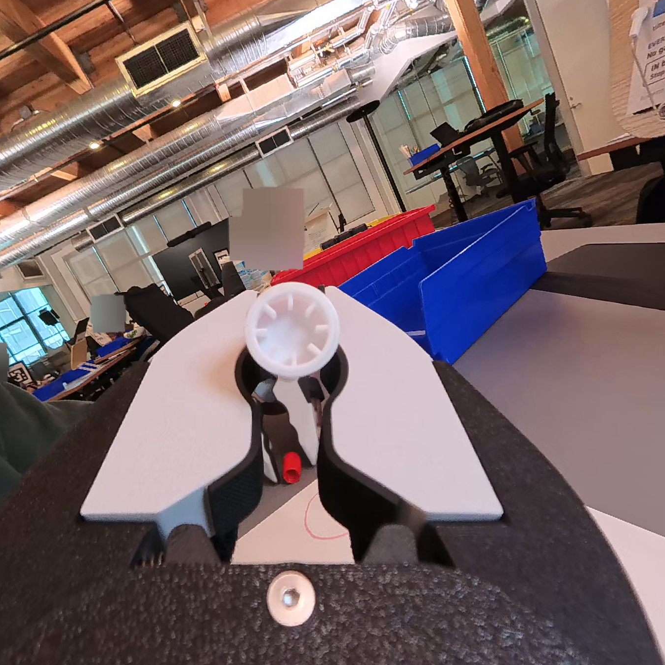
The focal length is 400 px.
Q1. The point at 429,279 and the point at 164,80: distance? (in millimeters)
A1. Around 3689 millimeters.

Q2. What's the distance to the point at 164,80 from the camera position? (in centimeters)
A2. Around 309.7 centimeters.

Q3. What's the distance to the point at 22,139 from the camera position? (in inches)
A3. Around 124.8 inches.

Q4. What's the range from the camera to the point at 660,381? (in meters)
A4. Around 0.298 meters.

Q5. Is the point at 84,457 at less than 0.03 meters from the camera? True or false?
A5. False.

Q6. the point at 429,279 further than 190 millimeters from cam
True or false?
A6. True.

